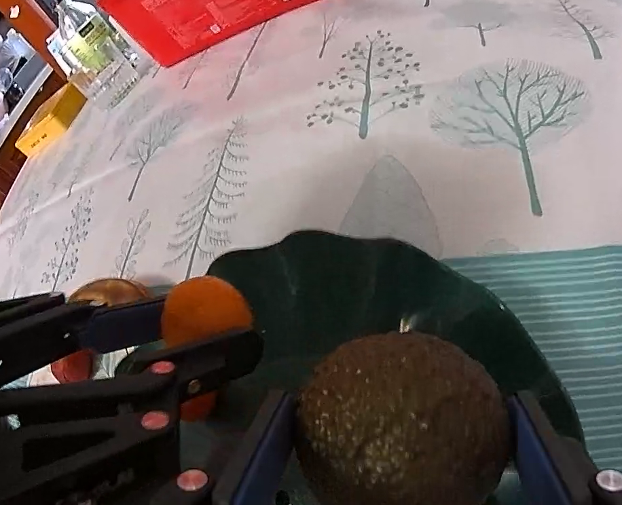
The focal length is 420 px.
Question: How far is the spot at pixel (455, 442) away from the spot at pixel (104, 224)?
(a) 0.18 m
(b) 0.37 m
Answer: (b) 0.37 m

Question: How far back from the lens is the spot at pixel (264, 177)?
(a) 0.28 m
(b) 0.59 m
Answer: (a) 0.28 m

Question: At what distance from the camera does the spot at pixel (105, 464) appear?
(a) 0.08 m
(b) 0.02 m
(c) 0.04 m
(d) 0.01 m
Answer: (a) 0.08 m

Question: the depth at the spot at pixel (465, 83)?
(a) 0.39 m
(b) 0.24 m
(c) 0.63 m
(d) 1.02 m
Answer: (b) 0.24 m

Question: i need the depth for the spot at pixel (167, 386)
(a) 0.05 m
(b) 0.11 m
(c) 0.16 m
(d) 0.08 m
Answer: (b) 0.11 m

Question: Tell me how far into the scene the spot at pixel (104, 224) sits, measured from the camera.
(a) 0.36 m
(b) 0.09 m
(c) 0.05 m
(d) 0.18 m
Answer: (a) 0.36 m

